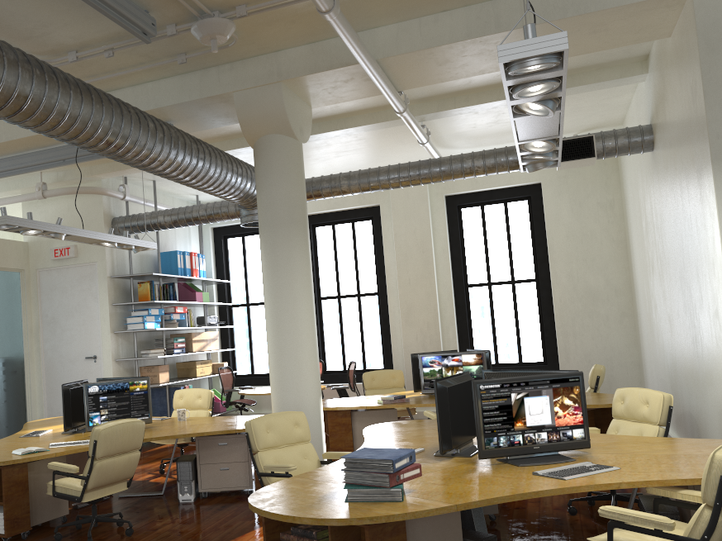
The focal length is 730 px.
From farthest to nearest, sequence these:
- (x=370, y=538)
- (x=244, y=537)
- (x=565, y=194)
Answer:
(x=565, y=194) → (x=244, y=537) → (x=370, y=538)

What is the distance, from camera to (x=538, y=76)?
13.1ft

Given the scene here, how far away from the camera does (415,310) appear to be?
13.5 m

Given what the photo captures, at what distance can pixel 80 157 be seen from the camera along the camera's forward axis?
8.32 m

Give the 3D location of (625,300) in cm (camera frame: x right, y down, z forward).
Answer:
(418, 49, 1303)

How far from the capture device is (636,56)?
29.2ft

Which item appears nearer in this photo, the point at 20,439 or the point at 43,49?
the point at 43,49

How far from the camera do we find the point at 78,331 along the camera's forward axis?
11.3 metres

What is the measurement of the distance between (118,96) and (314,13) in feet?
8.14

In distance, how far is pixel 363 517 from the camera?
3.70 meters

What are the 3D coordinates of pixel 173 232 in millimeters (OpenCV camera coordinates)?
(-3531, -735, 13625)

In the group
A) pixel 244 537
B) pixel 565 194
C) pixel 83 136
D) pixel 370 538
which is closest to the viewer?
pixel 370 538

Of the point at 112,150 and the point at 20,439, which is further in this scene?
the point at 20,439

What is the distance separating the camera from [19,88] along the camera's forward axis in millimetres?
4655

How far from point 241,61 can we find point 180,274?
607cm

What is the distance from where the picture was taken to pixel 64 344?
11.3m

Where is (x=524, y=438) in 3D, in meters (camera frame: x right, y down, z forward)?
(1.04, 1.10, 5.06)

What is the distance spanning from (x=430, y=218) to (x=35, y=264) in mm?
6972

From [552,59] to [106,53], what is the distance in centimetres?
437

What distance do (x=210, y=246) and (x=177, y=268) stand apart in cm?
226

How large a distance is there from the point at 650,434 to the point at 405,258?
7.49 metres

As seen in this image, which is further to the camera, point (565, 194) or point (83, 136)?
point (565, 194)

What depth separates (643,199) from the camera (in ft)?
34.3
